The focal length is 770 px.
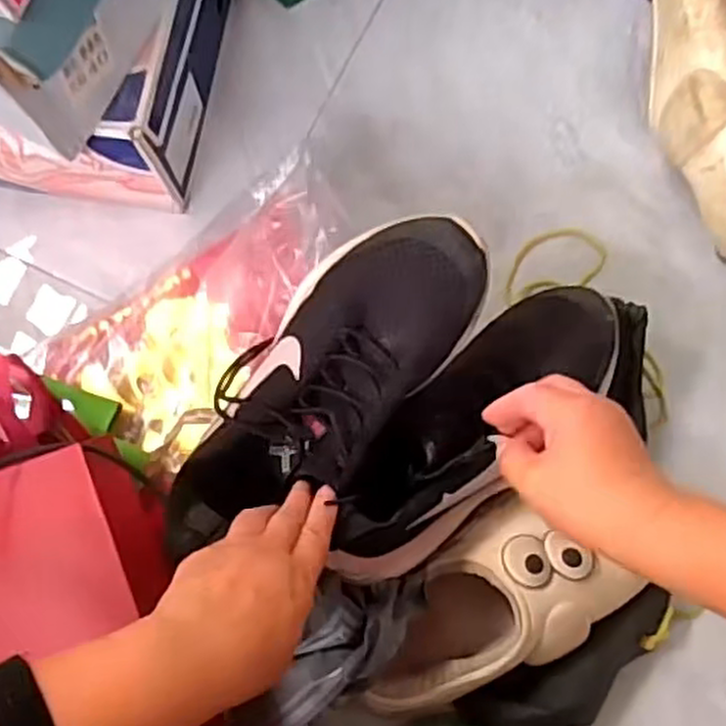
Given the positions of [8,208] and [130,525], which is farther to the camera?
[8,208]

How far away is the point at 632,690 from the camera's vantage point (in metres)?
0.558

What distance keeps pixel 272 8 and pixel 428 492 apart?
49.9cm

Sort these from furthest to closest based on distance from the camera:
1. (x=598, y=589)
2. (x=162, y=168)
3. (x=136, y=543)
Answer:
(x=162, y=168) > (x=598, y=589) > (x=136, y=543)

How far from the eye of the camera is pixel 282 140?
0.725m

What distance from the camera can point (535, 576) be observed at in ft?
1.641

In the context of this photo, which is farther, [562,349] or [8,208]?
[8,208]

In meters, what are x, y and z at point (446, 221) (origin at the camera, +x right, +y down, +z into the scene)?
(0.050, -0.080, 0.485)

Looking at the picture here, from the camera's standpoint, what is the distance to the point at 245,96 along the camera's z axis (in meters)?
0.736

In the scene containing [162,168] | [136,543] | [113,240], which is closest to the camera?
[136,543]

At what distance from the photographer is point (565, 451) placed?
1.344 feet

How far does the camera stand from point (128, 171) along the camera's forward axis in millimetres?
657

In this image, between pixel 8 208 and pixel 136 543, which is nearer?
pixel 136 543

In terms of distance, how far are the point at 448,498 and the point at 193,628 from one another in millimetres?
209

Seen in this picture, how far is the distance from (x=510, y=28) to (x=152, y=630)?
61.6 centimetres

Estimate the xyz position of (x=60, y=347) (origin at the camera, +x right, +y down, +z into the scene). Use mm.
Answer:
(-258, -7, 657)

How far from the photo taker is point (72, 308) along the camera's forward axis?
29.24 inches

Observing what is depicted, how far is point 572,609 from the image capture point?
51.2cm

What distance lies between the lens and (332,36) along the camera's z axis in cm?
74.7

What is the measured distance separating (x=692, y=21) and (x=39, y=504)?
0.562m

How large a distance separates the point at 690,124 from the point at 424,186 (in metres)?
0.214

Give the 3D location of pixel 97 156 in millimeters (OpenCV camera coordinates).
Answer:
(-212, -157, 637)

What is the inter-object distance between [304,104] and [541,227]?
24.0cm
